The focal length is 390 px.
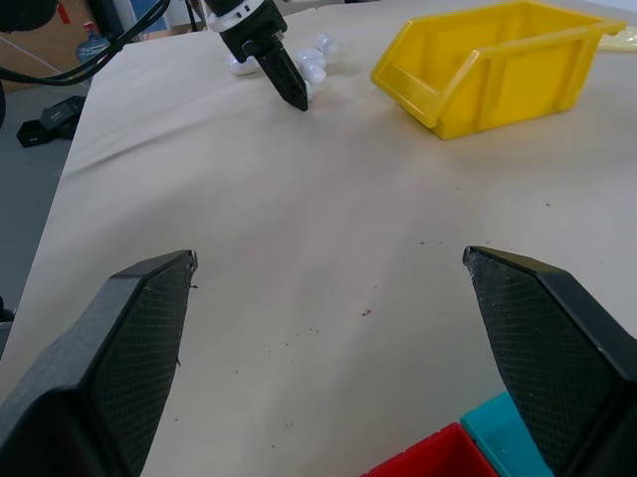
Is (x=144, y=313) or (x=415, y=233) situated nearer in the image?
(x=144, y=313)

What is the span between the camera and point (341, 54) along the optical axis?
0.545 m

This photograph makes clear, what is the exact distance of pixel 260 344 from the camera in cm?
21.2

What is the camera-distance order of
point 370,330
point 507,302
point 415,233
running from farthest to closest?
point 415,233
point 370,330
point 507,302

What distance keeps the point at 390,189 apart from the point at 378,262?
8.0 cm

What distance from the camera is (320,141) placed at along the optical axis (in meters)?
0.371

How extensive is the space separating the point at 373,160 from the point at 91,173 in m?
0.264

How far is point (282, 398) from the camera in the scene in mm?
189

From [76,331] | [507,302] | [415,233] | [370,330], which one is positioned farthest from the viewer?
[415,233]

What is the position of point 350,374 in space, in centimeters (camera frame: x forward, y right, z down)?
(19.5, 1.8, 6.8)

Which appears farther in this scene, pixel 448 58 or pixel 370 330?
pixel 448 58

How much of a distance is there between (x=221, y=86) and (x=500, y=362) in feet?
1.597

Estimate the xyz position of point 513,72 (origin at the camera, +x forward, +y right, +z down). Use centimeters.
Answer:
(32.0, 16.3, -13.6)

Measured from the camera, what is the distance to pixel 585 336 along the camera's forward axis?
0.062 meters

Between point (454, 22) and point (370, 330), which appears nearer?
point (370, 330)

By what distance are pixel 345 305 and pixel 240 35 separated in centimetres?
28.9

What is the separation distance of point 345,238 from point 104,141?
0.998 ft

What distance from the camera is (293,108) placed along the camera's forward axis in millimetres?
429

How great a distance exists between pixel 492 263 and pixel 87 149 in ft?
1.411

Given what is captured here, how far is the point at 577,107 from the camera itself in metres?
0.377

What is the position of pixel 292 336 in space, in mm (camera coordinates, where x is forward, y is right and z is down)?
(214, -12, 54)

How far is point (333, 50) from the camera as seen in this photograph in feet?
1.625

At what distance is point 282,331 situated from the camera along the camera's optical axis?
21.7cm
